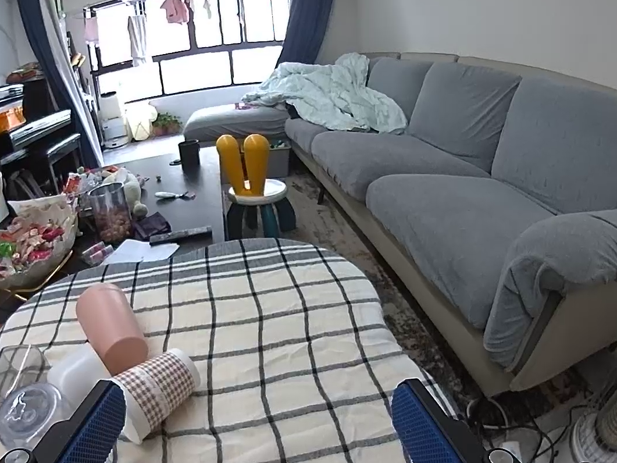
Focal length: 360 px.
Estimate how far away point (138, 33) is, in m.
3.295
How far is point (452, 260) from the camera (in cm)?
73.4
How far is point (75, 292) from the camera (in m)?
0.549
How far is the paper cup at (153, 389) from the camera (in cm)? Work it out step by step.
True size ≈ 5.8 cm
Endpoints: (140, 363), (168, 416)
Apparent size = √((168 - 140)² + (416 - 363)²) = 60 px
Distance = focal length × true size / apparent size = 360 × 5.8 / 60 = 34.8 cm
